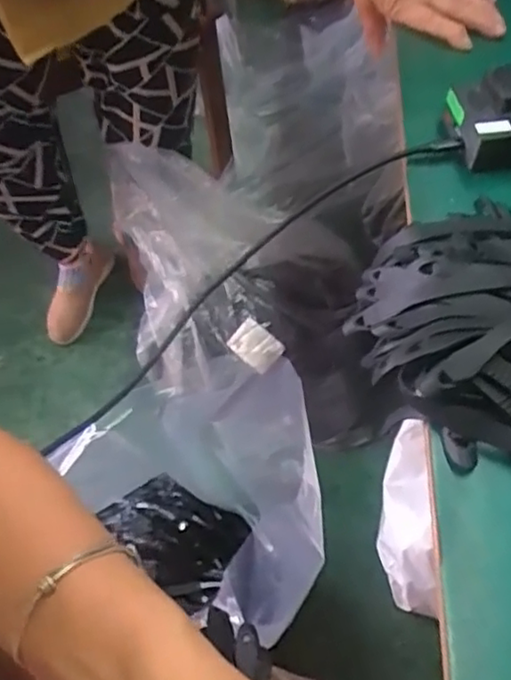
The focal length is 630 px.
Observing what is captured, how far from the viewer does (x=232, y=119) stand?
5.759ft

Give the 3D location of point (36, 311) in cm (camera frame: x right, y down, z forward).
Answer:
(-48.6, -6.5, 140.3)

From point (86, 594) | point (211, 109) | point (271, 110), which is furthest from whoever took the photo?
point (271, 110)

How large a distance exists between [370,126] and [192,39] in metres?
0.38

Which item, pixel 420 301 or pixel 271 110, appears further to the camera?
pixel 271 110

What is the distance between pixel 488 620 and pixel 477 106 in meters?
0.36

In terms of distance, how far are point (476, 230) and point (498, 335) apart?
100 mm

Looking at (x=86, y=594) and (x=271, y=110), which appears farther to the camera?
(x=271, y=110)

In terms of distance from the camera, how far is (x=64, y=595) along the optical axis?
258 mm

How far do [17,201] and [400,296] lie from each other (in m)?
0.95

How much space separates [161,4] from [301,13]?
137.7 cm

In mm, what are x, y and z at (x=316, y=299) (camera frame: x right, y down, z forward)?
(106, -71, 1101)

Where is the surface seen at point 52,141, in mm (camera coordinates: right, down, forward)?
(-358, -351, 1099)

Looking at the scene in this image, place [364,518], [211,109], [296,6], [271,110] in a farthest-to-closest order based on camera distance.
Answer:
[296,6], [271,110], [211,109], [364,518]

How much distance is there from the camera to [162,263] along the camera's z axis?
1135mm

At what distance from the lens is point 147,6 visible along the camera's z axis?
83.7 centimetres

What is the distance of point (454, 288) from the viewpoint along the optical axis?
39.6 cm

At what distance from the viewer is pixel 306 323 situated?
1.08m

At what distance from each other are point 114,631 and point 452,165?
0.41 m

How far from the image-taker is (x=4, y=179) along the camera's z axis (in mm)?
1140

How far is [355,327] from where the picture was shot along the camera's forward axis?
425 millimetres

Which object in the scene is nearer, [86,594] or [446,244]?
[86,594]

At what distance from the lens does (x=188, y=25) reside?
3.036 feet
